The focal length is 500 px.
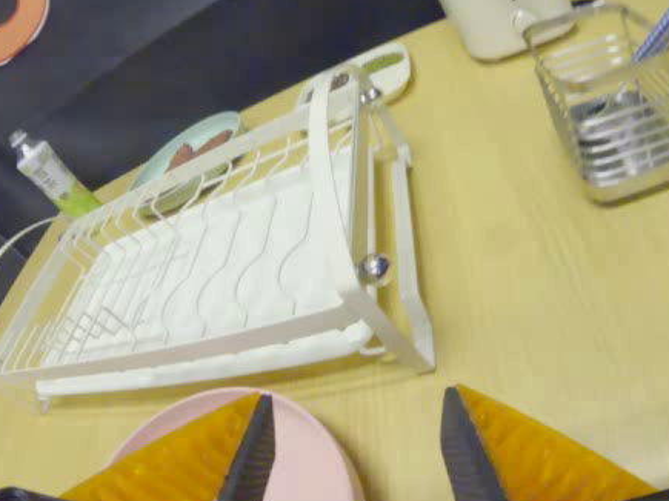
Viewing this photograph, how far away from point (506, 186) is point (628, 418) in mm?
214

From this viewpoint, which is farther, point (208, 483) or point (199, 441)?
point (199, 441)

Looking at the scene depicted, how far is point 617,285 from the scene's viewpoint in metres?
0.219

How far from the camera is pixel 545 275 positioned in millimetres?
250

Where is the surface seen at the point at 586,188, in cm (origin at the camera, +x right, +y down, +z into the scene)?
(14.9, -4.0, 26.5)

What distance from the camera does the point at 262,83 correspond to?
2.589ft

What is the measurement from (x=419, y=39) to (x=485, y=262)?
572 millimetres

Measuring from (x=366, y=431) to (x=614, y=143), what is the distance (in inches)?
8.43

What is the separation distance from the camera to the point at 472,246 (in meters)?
0.297

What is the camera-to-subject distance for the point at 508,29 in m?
0.410

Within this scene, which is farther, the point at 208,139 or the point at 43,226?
the point at 43,226

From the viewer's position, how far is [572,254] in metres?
0.252

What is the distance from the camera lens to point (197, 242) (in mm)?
468

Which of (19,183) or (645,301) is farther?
(19,183)

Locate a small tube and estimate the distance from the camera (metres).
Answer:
(49, 172), 0.626 metres

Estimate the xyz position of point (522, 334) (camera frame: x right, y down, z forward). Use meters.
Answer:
(0.090, 0.048, 0.226)

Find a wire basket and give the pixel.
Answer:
(612, 108)

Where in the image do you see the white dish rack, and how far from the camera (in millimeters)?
(225, 269), 407 millimeters

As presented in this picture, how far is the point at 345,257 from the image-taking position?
195 mm

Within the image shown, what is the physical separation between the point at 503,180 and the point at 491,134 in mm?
84
